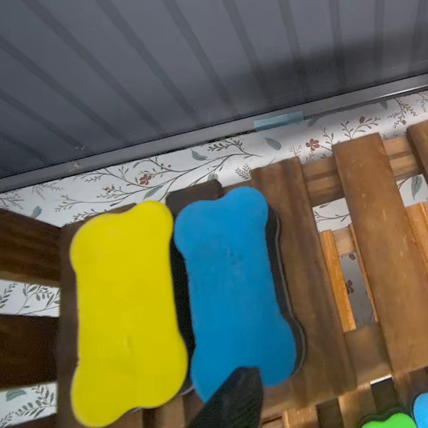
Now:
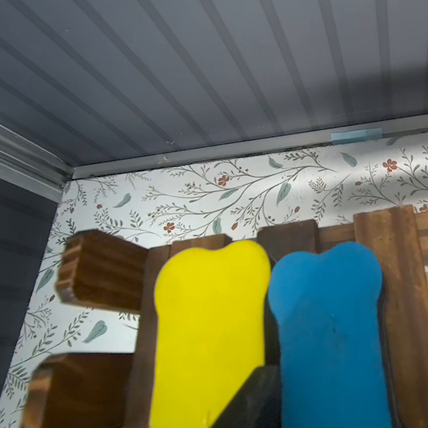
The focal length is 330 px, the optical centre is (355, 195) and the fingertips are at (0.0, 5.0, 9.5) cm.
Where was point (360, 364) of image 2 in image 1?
[254, 275]
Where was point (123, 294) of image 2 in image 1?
[40, 266]
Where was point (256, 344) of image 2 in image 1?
[166, 280]
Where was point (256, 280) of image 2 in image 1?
[162, 231]
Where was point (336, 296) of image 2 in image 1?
[231, 227]
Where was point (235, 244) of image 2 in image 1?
[141, 205]
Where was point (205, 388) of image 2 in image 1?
[123, 321]
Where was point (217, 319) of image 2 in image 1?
[130, 264]
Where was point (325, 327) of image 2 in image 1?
[224, 253]
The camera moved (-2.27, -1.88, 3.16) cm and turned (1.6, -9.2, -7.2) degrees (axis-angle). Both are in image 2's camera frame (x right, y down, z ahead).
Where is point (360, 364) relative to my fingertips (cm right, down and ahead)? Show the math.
Same point in image 1: (254, 275)
Lens distortion: small
Corrected for the turn = (254, 275) rotated by (-1.6, 9.2, 7.2) degrees = (300, 272)
Shift in y = 272 - 364 = -92 px
Pixels from centre = 272 - 195 = 77 px
Depth = (focal length · move down - pixels from centre · move ahead) / shift = (330 · (-1.88) - 77 · 3.16) / (-92) = (-620.4 - 243.32) / (-92) = -863.72 / (-92) = 9.4 cm
Right of the camera ≈ 0.1 cm
Down from the camera ≈ 4.5 cm
From the fingertips = (right, down, depth) - fingertips = (0.1, 4.5, 9.4) - (0.0, 5.0, 9.5) = (0.1, -0.5, -0.1) cm
Between the fingers? yes
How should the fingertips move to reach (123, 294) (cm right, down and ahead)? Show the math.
Same point in image 1: (40, 266)
Lens distortion: small
Corrected for the turn = (40, 266) rotated by (-1.6, 9.2, 7.2) degrees = (121, 234)
Shift in y = 234 - 294 = -60 px
Pixels from centre = 234 - 195 = 39 px
Depth = (focal length · move down - pixels from centre · move ahead) / shift = (330 · (-1.88) - 39 · 3.16) / (-60) = (-620.4 - 123.24) / (-60) = -743.64 / (-60) = 12.4 cm
Right of the camera ≈ -8.8 cm
Down from the camera ≈ 3.5 cm
From the fingertips = (right, down, depth) - fingertips = (-8.8, 3.5, 12.4) - (0.0, 5.0, 9.5) = (-8.8, -1.5, 2.9) cm
Between the fingers? no
